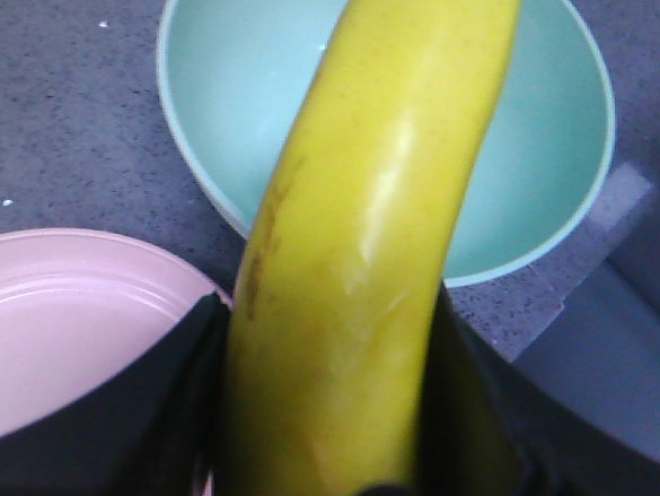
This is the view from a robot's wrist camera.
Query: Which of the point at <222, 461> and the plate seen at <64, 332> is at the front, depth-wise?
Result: point at <222, 461>
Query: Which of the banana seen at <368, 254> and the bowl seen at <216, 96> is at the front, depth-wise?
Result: banana
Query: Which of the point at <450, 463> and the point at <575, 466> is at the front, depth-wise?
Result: point at <575, 466>
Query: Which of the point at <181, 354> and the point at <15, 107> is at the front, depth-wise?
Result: point at <181, 354>
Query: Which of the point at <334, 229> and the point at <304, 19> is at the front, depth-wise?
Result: point at <334, 229>
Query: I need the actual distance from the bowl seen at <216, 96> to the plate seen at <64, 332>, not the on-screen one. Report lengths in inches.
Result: 5.1
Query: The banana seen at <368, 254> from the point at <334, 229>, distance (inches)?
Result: 0.3
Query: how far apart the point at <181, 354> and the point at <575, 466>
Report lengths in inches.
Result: 2.4
